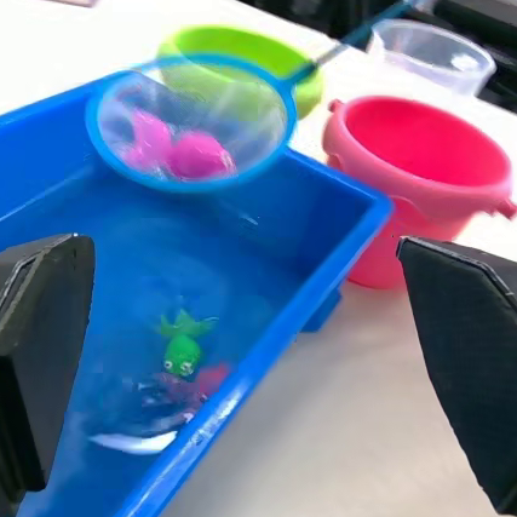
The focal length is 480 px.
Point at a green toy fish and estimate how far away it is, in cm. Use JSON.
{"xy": [183, 351], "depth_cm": 22.8}
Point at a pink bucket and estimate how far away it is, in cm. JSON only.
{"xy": [441, 170], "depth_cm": 32.4}
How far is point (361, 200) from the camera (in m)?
0.252
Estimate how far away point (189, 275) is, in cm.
26.8
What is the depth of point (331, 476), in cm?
20.9
